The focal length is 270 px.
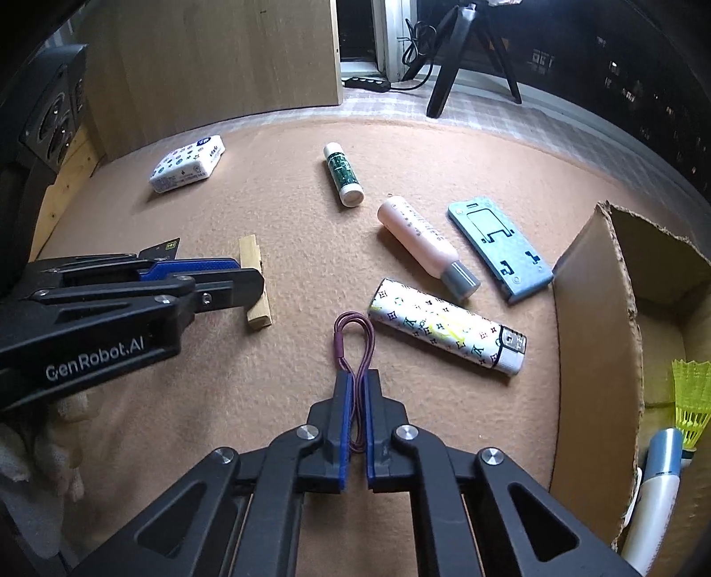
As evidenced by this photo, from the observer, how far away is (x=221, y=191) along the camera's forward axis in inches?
7.99

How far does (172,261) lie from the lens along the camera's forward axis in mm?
116

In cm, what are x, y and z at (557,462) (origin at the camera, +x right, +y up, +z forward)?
(9.9, -7.6, 9.1)

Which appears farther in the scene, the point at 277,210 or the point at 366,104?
the point at 366,104

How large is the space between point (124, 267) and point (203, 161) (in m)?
0.151

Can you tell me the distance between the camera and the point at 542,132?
0.226 metres

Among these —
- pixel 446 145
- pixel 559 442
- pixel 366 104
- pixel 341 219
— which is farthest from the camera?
pixel 366 104

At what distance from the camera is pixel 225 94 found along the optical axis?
256mm

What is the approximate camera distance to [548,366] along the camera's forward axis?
118 mm

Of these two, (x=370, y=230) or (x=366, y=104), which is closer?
(x=370, y=230)

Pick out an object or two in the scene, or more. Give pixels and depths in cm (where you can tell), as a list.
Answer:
- purple hair tie (353, 339)
- clothespin (257, 317): 13.7 cm
- patterned lighter (446, 333): 12.2 cm
- shuttlecock (691, 399)
- cardboard box (591, 320): 9.1 cm

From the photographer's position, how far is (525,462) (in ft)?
0.326

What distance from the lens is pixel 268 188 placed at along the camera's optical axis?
19.5 centimetres

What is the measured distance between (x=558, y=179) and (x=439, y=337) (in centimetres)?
20.5

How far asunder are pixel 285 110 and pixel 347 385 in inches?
13.28

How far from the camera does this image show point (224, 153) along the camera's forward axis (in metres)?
0.236

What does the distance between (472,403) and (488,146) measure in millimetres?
223

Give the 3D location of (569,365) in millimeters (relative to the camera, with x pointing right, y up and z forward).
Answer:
(107, -29, 106)
